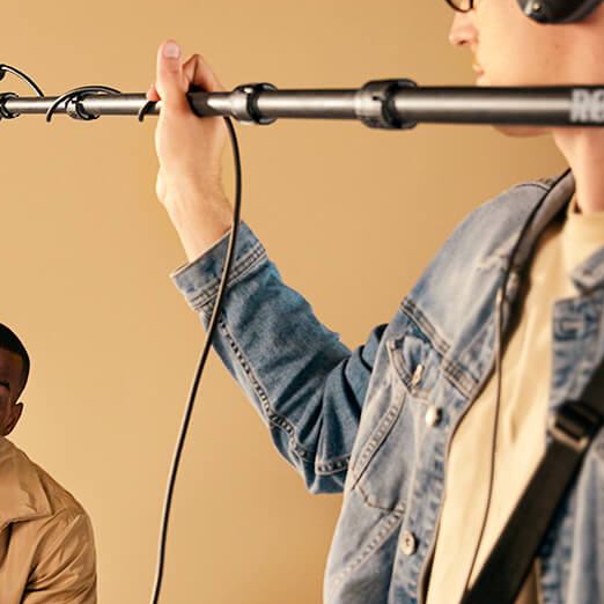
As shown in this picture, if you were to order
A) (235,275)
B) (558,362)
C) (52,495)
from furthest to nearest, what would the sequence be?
(52,495)
(235,275)
(558,362)

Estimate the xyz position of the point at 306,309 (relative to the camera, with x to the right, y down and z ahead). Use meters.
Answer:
(0.00, 0.01, 1.22)

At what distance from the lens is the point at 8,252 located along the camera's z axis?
2.47 m

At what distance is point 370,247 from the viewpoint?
243 cm

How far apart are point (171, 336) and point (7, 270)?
0.36 m

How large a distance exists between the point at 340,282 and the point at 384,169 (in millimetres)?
251

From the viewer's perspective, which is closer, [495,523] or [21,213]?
[495,523]

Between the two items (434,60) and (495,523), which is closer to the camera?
(495,523)

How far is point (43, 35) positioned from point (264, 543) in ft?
3.71

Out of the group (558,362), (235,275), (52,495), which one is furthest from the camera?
(52,495)

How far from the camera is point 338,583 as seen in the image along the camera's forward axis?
1088 mm

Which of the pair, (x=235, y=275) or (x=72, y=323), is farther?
(x=72, y=323)

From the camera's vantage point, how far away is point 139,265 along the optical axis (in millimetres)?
2454

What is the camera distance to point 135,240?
8.05ft

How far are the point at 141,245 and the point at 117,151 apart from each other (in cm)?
20

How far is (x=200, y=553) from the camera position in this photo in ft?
8.08

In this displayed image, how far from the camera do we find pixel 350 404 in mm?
1180

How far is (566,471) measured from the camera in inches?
32.0

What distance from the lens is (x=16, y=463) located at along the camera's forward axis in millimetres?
2207

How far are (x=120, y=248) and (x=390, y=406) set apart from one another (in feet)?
4.78

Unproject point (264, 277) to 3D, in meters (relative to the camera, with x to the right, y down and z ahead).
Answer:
(-0.04, -0.02, 1.20)

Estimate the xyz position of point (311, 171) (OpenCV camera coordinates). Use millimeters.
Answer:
(22, -268, 2429)

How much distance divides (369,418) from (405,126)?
0.32 m
